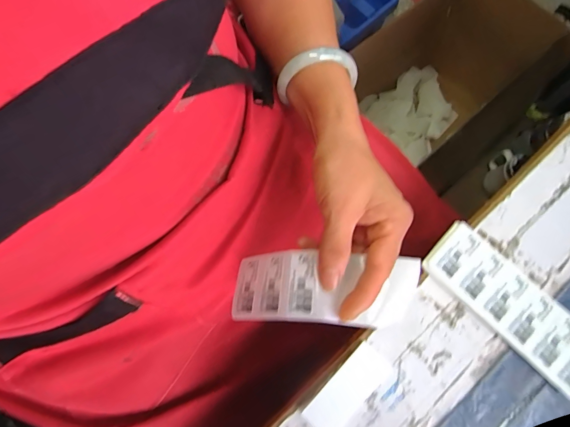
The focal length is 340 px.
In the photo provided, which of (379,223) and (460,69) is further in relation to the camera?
(460,69)

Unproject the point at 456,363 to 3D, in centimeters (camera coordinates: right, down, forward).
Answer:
(14.8, 12.8, 28.6)

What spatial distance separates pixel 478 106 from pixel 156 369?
3.630ft

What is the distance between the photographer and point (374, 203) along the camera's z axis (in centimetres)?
23.7

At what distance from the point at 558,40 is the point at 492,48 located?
18.0 cm

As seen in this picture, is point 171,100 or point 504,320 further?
point 504,320

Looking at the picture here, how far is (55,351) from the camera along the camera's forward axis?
11.38 inches

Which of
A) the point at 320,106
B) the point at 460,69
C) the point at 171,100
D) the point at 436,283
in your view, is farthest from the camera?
the point at 460,69

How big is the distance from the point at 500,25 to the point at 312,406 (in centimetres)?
96.6

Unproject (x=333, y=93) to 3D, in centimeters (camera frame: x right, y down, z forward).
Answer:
(3.8, -9.3, 26.3)

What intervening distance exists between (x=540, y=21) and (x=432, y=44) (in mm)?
302

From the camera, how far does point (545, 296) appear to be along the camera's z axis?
28.2 centimetres

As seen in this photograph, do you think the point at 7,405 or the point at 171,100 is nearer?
the point at 171,100

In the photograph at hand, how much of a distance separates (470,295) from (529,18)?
783mm

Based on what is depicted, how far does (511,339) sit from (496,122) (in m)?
0.927

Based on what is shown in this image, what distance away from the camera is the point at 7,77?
0.141 m

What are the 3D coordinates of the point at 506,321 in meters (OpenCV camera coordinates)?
(0.188, 0.092, 0.281)

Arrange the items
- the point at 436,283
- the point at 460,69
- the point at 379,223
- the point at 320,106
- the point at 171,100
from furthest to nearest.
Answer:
the point at 460,69 → the point at 436,283 → the point at 320,106 → the point at 379,223 → the point at 171,100

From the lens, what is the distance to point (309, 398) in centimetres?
28.5

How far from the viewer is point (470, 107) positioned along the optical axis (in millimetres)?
1048

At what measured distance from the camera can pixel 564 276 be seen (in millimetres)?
299

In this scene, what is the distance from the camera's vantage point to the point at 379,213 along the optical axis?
239 millimetres

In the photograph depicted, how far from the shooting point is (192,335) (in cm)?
31.5
